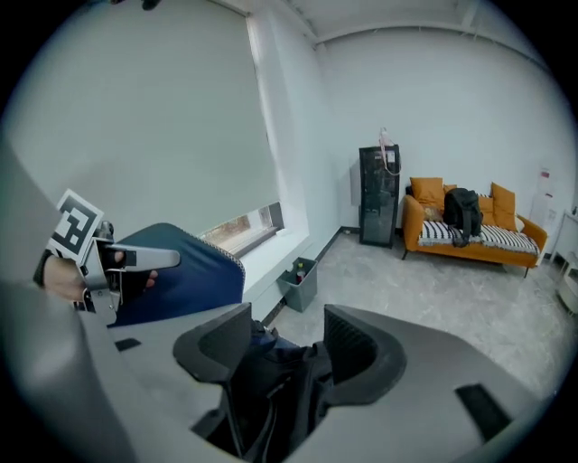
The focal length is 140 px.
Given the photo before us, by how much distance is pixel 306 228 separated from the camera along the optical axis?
3.424 feet

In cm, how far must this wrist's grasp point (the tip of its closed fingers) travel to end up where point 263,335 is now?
31.4

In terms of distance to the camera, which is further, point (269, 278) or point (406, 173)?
point (406, 173)

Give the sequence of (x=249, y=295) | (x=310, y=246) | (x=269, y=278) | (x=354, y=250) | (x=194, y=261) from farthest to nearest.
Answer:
(x=354, y=250), (x=310, y=246), (x=269, y=278), (x=249, y=295), (x=194, y=261)

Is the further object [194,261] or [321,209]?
[321,209]

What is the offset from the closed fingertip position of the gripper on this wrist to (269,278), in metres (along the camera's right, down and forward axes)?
(-0.102, 0.188, 0.631)

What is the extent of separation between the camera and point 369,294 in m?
0.865

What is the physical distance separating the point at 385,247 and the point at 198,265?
5.376 feet

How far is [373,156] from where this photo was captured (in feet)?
3.417

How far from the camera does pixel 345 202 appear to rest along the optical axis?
1.654 m

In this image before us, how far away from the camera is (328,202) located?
134.0 centimetres

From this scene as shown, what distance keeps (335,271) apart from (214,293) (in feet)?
3.463

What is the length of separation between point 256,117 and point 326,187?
853 mm

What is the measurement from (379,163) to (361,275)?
1.028 metres

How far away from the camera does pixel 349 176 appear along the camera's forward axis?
4.908ft

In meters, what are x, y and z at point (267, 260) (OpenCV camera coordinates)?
(-0.130, 0.153, 0.819)

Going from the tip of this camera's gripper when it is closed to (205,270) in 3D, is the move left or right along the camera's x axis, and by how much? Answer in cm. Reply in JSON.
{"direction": "left", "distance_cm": 20.6}

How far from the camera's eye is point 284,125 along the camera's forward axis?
762 millimetres

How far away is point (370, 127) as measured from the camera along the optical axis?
1148 mm

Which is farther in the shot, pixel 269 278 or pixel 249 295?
pixel 269 278

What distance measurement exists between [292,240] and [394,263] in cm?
97.6

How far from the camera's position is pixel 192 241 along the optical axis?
304 millimetres

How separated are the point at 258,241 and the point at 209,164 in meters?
0.629

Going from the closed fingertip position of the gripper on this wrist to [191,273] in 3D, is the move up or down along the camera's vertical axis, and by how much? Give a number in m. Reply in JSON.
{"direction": "down", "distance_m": 0.041}

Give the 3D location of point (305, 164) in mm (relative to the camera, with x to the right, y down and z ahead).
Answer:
(118, -511, 902)

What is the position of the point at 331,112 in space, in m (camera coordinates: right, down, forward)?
(0.511, -1.471, 1.262)

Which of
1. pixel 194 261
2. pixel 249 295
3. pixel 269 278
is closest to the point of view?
pixel 194 261
